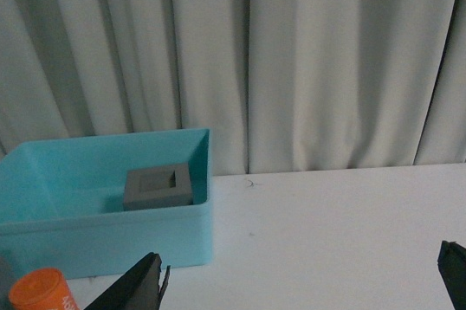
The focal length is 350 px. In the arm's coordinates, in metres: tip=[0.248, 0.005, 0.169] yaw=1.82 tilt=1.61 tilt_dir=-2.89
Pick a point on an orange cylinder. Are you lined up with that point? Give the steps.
Orange cylinder: at (39, 305)
Going straight down, the gripper lands: below the image
Gap right in the image ≈ -0.221 m
Gap up in the image ≈ 0.149 m
Image right, in the arm's axes = (cos(yaw), sin(yaw)) = (cos(1.82), sin(1.82)) = (-0.247, 0.969)
Image up, in the arm's axes = (-sin(yaw), cos(yaw)) = (-0.969, -0.247)
Move = gap right × image right + gap up × image up = -0.221 × (-0.247, 0.969) + 0.149 × (-0.969, -0.247) = (-0.090, -0.251) m
New position = tip + move = (0.248, 0.005) + (-0.090, -0.251) = (0.158, -0.246) m
Length of the move = √((-0.090)² + (-0.251)²) = 0.267 m
Lined up (within 0.02 m)? 0.267 ≥ 0.02, so no
